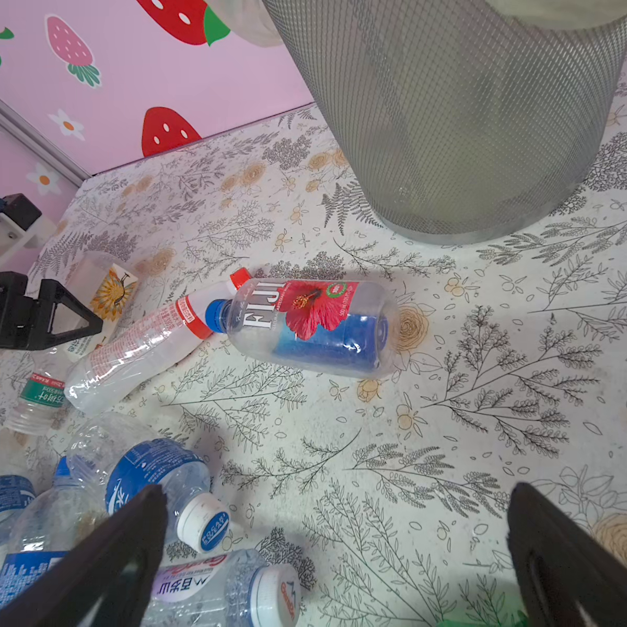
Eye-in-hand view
Laterally, the white-capped bottle at pixel (111, 475) lies away from the gripper tips by one hundred seventy-two millimetres left.
Along the gripper's pointing direction, the white-capped bottle at pixel (111, 475) lies ahead of the fingertips by one hundred twenty-one millimetres.
